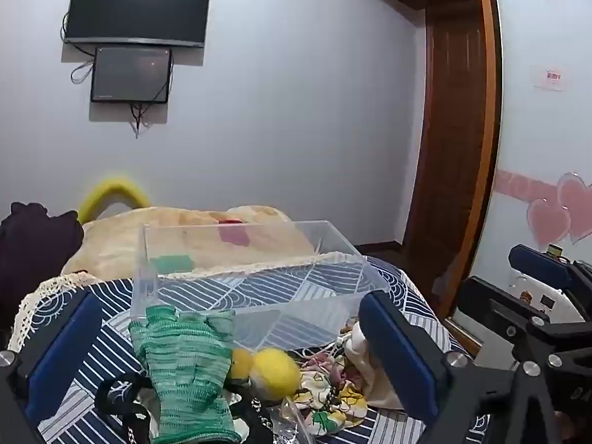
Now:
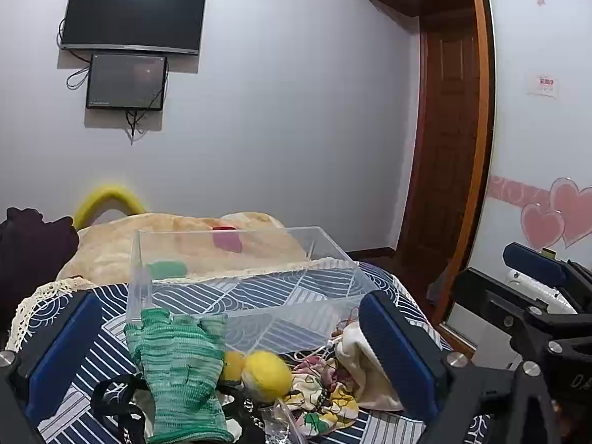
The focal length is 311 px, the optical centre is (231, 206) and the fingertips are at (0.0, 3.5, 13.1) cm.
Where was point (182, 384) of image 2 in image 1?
[189, 383]
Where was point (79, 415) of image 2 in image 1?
[83, 414]
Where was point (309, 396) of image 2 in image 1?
[317, 394]
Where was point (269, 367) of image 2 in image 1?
[277, 365]
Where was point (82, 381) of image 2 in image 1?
[86, 379]
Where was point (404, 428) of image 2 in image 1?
[412, 426]
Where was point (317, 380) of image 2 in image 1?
[326, 378]
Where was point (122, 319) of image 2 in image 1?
[127, 315]
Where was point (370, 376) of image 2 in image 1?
[379, 374]
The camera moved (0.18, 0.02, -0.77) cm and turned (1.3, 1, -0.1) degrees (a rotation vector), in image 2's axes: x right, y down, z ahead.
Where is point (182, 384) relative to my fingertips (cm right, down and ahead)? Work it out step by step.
Same point in image 1: (189, 383)
Lens distortion: too large to triangulate
Estimated depth ≈ 18.5 cm
Right of the camera ≈ -3.3 cm
Down from the camera ≈ 12.1 cm
Offset = (right, down, depth) − fingertips = (-3.3, 12.1, 18.5) − (0.0, 3.5, 13.1) = (-3.3, 8.6, 5.4) cm
Between the fingers? no
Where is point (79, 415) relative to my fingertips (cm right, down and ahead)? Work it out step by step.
Same point in image 1: (83, 414)
Lens distortion: too large to triangulate
Estimated depth ≈ 20.4 cm
Right of the camera ≈ -13.5 cm
Down from the camera ≈ 18.5 cm
Offset = (right, down, depth) − fingertips = (-13.5, 18.5, 20.4) − (0.0, 3.5, 13.1) = (-13.5, 15.0, 7.3) cm
Between the fingers? no
